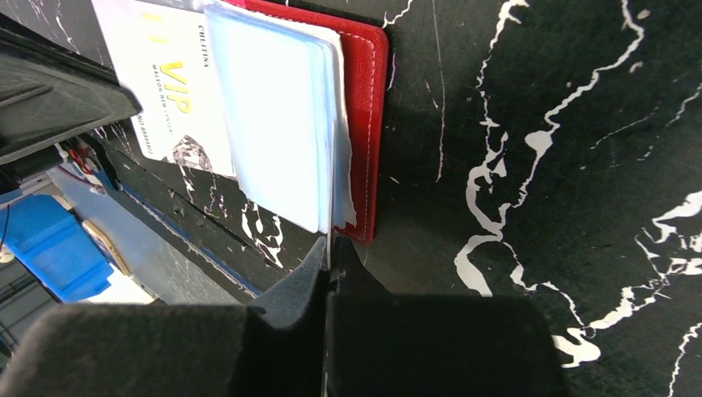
* **measured distance the spot at pixel (x=132, y=16) to the spot at pixel (x=512, y=142) (millimeters):** 168
* **the spot at pixel (x=645, y=217) depth (millimeters):** 98
* **the spot at pixel (x=546, y=312) depth (from camera) (millimeters):** 139
* **the spot at pixel (x=512, y=142)-the spot at pixel (x=132, y=16) closer to camera:** spot at pixel (x=512, y=142)
